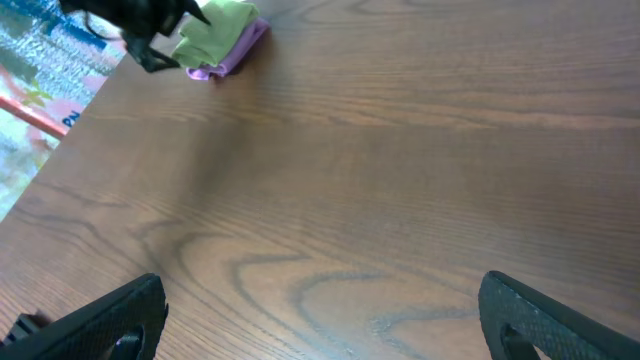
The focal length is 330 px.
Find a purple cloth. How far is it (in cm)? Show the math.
Pixel: (256, 28)
Endpoints: (195, 79), (268, 27)
Size in the image = √((268 - 195)² + (79 - 27)²) = 90 px
Real size ≈ 17.8 cm
Distance = focal length · real size / size in the image = 330 · 17.8 / 90 = 65.3 cm
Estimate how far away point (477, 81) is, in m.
0.376
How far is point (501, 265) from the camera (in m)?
0.277
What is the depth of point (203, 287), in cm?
40.0
